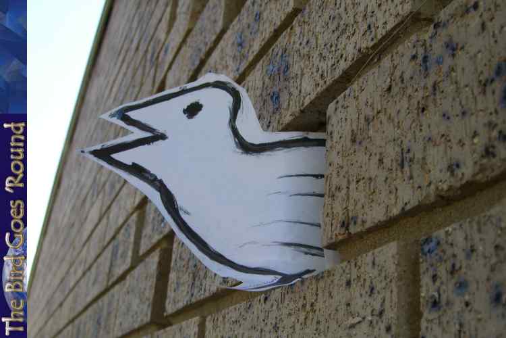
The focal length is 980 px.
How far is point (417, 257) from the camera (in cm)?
66.5
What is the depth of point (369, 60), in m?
0.740
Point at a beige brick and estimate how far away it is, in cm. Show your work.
Pixel: (189, 279)
Opposite edges: (176, 236), (191, 303)
Span in the image = sqrt((191 - 176)**2 + (303 - 236)**2) = 69 px
True span ~ 7.2 cm
Distance = focal length * true span / span in the image = 980 * 7.2 / 69 = 102.3 cm
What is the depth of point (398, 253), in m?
0.667
